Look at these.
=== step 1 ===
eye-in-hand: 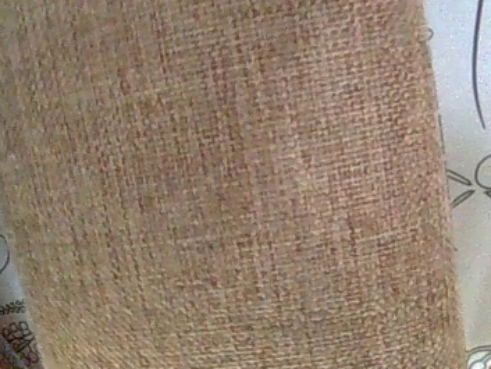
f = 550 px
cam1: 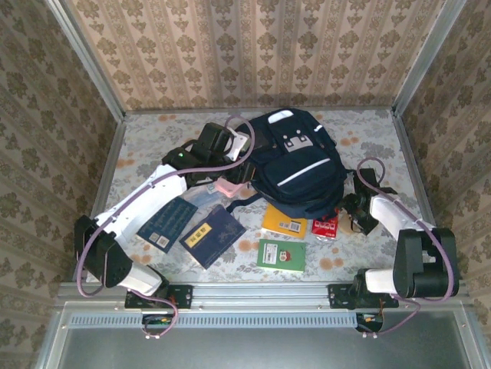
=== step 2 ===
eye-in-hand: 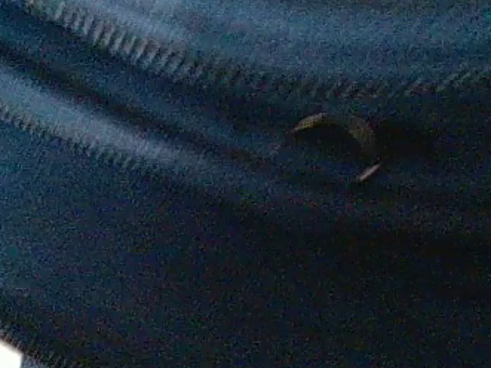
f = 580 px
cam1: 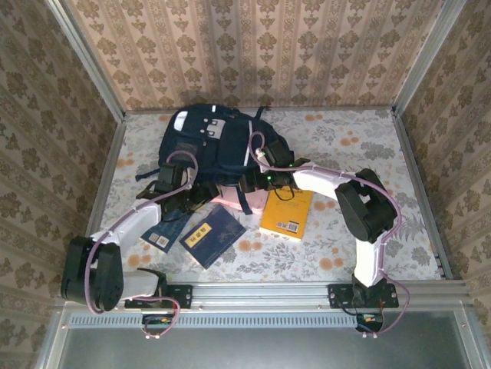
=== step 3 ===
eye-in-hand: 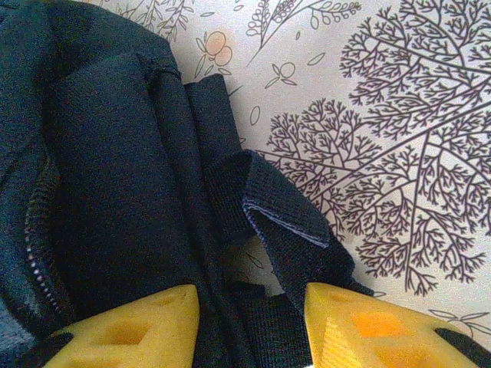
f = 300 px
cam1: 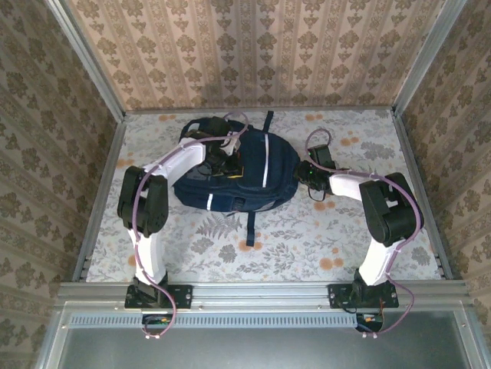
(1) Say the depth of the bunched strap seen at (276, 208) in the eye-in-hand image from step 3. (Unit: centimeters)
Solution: 9.1 cm
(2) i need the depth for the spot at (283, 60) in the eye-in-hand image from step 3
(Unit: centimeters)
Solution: 11.0 cm
